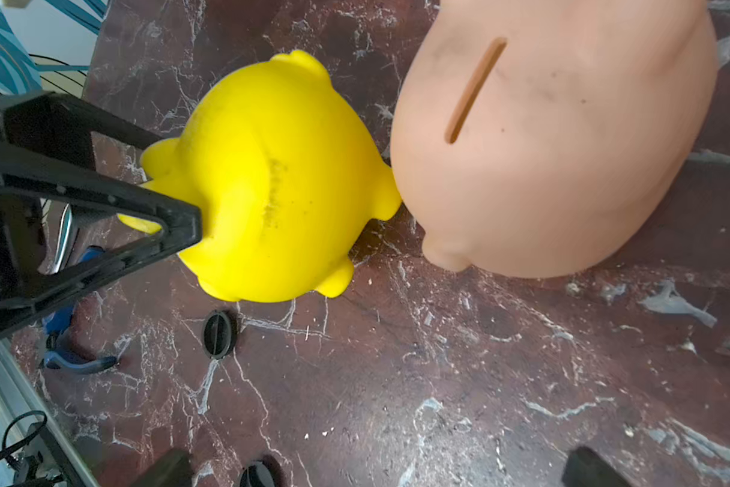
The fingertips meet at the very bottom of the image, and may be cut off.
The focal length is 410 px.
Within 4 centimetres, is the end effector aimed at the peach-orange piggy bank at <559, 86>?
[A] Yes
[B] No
B

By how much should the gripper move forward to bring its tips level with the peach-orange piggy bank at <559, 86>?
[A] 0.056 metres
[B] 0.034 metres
A

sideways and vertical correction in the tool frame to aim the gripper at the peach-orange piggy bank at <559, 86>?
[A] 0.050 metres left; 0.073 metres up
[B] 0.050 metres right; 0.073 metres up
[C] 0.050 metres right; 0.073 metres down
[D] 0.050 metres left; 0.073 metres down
B

